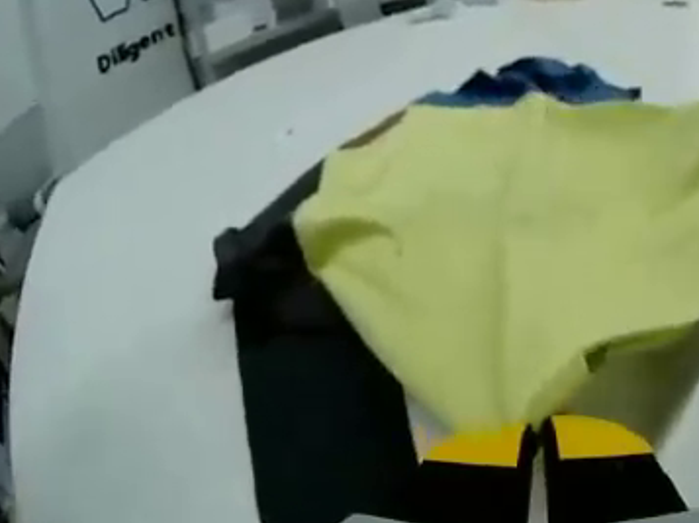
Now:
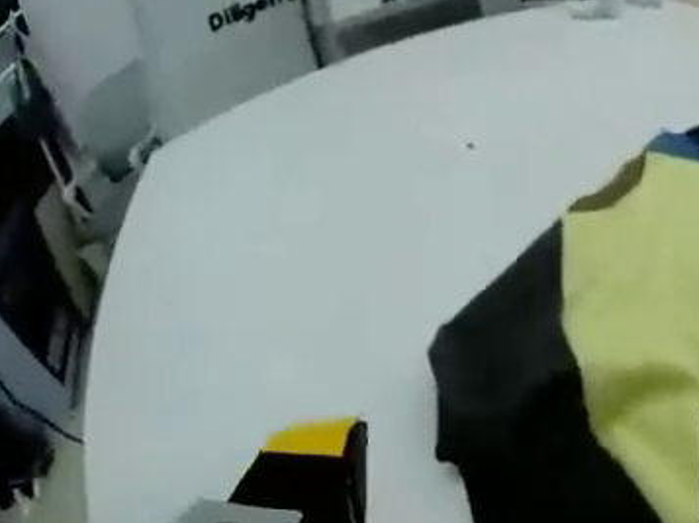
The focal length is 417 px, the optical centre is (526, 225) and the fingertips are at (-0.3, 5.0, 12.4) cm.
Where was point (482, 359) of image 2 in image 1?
[250, 242]
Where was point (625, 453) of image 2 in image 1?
[329, 282]
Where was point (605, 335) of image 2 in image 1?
[318, 209]
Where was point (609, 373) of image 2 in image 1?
[311, 228]
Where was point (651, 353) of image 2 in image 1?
[341, 212]
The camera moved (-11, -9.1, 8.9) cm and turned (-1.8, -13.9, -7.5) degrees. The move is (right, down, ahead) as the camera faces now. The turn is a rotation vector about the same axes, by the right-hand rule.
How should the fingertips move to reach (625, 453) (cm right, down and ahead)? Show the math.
Same point in image 1: (329, 282)
Lens distortion: too large to triangulate
Estimated depth ≈ 17.0 cm
Right of the camera ≈ 4.6 cm
Down from the camera ≈ 10.6 cm
Offset = (right, down, depth) - fingertips = (4.6, 10.6, 17.0) - (-0.3, 5.0, 12.4) = (4.9, 5.6, 4.6) cm
Between the fingers? no
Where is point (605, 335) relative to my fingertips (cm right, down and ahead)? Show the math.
Same point in image 1: (318, 209)
Lens distortion: too large to triangulate
Estimated depth ≈ 20.3 cm
Right of the camera ≈ 4.0 cm
Down from the camera ≈ 5.6 cm
Offset = (right, down, depth) - fingertips = (4.0, 5.6, 20.3) - (-0.3, 5.0, 12.4) = (4.3, 0.6, 7.9) cm
Between the fingers? no
